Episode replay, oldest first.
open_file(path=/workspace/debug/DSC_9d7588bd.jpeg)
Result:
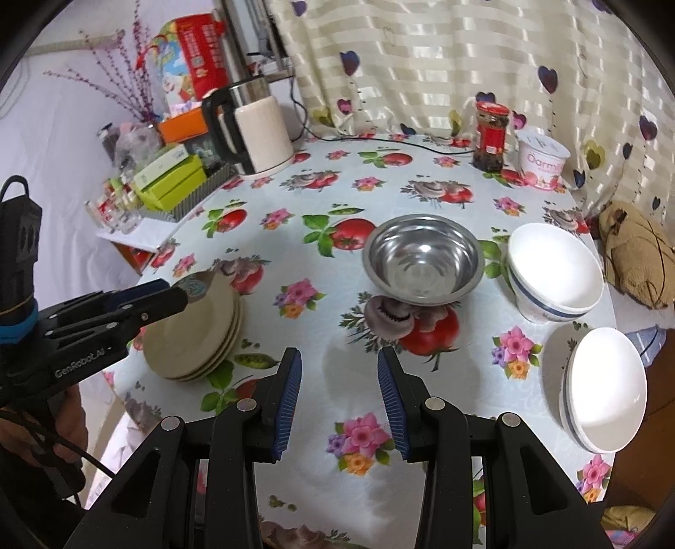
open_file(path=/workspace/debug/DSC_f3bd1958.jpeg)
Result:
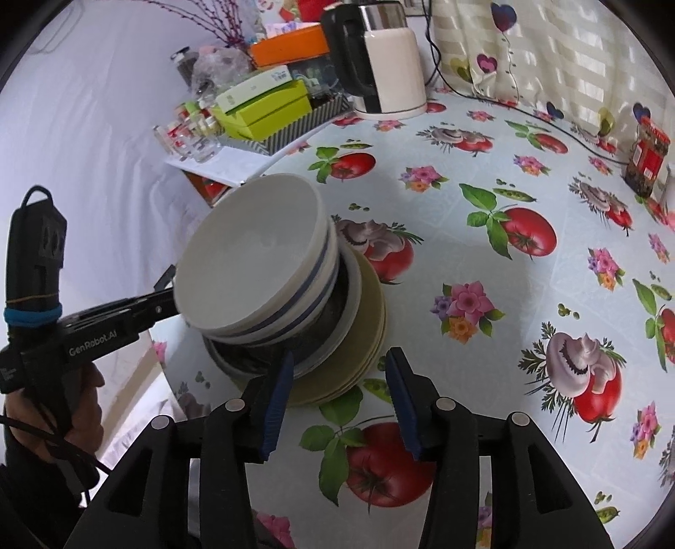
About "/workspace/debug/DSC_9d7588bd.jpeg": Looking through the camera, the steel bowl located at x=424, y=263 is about twenty-nine centimetres away.
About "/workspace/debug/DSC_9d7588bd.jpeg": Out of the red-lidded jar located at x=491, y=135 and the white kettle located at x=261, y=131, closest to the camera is the red-lidded jar.
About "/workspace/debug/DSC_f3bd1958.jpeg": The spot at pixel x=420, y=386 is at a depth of nine centimetres.
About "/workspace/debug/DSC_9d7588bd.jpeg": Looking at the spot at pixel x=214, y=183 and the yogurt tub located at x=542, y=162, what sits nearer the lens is the yogurt tub located at x=542, y=162.
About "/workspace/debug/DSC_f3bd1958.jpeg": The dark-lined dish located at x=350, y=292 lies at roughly sixteen centimetres from the camera.
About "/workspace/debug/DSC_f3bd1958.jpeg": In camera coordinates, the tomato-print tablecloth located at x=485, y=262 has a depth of twenty-one centimetres.
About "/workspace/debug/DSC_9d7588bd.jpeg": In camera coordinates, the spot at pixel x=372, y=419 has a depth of twenty centimetres.
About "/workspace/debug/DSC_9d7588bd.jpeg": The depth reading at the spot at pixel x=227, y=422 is seven centimetres.
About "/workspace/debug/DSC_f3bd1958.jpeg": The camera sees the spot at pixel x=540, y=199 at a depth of twenty-two centimetres.
